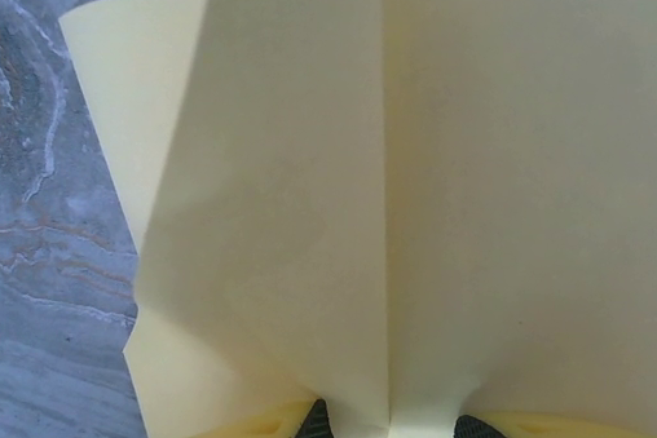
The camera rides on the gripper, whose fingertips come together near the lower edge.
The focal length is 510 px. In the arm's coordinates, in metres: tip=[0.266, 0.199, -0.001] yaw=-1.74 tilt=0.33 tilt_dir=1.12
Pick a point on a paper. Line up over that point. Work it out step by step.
Paper: pixel (542, 177)
Going straight down, the gripper lands at: (407, 420)
Gap right in the picture ~ 0.020 m
Gap up in the picture ~ 0.048 m
Picture right, in the arm's axes = (cos(yaw), sin(yaw)) = (cos(-1.74), sin(-1.74)) = (-0.168, -0.986)
Picture up, in the arm's axes = (-sin(yaw), cos(yaw)) = (0.986, -0.168)
Move = gap right * picture right + gap up * picture up = 0.020 * (-0.168, -0.986) + 0.048 * (0.986, -0.168) = (0.044, -0.028) m
Target = tip + move = (0.266, 0.199) + (0.044, -0.028) = (0.310, 0.171) m
Length of the move = sqrt(0.044**2 + (-0.028)**2) = 0.052 m
Lined up already (within 0.02 m)? 0.052 >= 0.02, so no
